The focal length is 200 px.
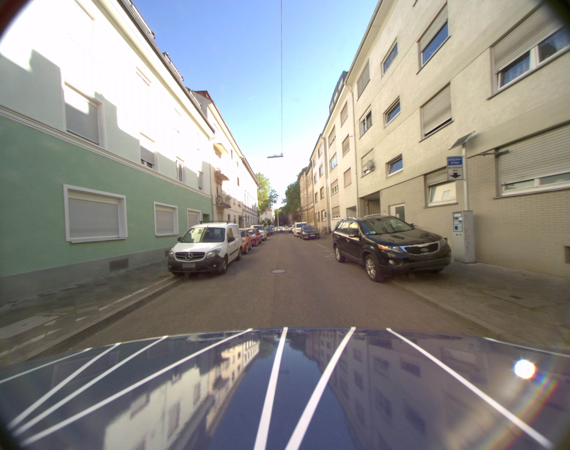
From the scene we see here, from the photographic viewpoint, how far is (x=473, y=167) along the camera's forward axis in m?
6.09

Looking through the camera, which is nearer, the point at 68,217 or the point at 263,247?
the point at 68,217

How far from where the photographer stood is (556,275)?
4.36m

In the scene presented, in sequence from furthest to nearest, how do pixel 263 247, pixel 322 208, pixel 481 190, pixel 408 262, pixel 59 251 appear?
pixel 322 208 → pixel 263 247 → pixel 481 190 → pixel 59 251 → pixel 408 262

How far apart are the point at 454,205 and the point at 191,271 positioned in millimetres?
8982

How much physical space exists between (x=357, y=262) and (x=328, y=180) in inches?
791

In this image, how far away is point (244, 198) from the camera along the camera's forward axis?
33.1m

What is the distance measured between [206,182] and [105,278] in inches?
443

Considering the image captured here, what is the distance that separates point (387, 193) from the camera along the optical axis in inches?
437

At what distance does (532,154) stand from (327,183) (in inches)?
803

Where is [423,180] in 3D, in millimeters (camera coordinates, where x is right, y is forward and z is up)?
(5685, 8282, 1915)

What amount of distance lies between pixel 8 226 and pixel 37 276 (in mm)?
1301

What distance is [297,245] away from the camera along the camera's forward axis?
51.8 feet

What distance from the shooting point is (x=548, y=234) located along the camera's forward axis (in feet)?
14.6

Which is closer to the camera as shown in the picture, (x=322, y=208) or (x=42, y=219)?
(x=42, y=219)

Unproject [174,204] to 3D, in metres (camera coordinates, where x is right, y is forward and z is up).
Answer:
(-6.36, 11.38, 1.27)

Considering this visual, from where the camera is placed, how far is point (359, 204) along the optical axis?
601 inches

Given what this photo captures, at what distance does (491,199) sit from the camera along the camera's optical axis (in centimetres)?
563

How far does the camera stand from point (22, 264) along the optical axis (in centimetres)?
468

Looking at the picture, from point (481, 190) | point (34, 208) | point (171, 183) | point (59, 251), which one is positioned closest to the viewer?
point (34, 208)

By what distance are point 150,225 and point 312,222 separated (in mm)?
33352

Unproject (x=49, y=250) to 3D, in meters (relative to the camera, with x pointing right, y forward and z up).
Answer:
(-6.19, 5.24, -0.60)
